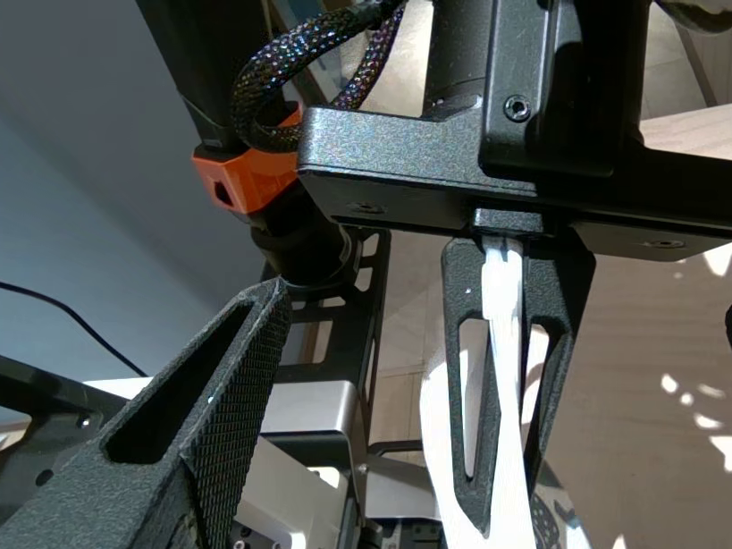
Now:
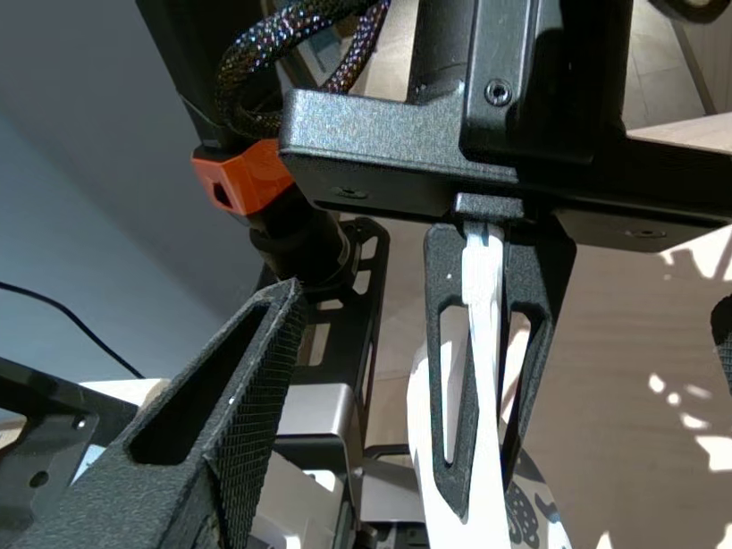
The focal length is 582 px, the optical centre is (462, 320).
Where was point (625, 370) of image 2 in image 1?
[633, 367]
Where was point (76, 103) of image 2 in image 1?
[77, 104]
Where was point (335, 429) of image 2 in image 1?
[339, 426]
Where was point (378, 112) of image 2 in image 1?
moved
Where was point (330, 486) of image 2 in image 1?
[334, 483]
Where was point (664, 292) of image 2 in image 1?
[666, 285]
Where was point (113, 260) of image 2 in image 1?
[116, 261]
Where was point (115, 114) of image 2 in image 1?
[116, 115]
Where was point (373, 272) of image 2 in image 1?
[374, 269]
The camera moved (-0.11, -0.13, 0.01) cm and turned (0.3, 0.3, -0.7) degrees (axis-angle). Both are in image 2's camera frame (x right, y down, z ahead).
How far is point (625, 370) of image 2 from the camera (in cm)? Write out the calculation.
Match in image 1: (633, 367)
Lens distortion: small
With the camera's turn undone = (633, 367) rotated by (-0.3, -0.3, 0.7) degrees = (629, 372)
Shift in x = 629 - 625 = 4 px, too small to triangulate
Estimated depth: about 32.4 cm
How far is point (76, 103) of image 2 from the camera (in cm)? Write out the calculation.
Match in image 1: (77, 104)
Lens distortion: small
With the camera's turn undone = (77, 104) rotated by (-0.3, -0.3, 0.7) degrees = (76, 102)
Shift in y = 102 - 103 = -1 px, too small to triangulate
Estimated depth: about 85.5 cm
